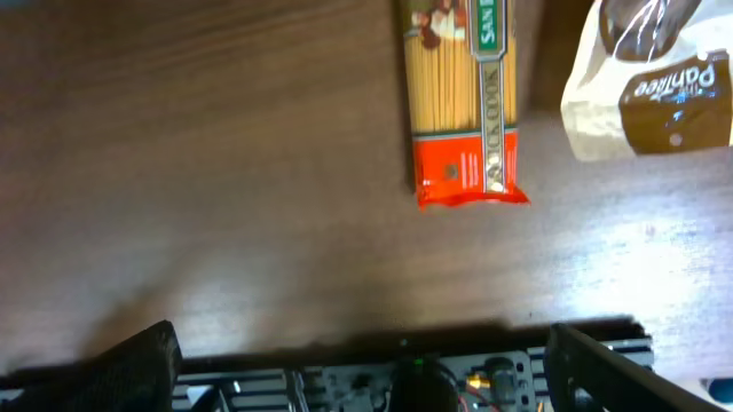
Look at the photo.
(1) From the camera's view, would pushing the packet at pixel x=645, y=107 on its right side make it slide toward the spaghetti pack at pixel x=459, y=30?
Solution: Yes.
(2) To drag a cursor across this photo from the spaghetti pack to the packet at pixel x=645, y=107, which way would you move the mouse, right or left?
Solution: Right.
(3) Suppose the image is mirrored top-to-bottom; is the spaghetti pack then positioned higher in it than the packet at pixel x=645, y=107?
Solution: No.
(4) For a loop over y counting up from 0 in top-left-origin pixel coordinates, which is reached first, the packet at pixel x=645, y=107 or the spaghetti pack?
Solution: The spaghetti pack.
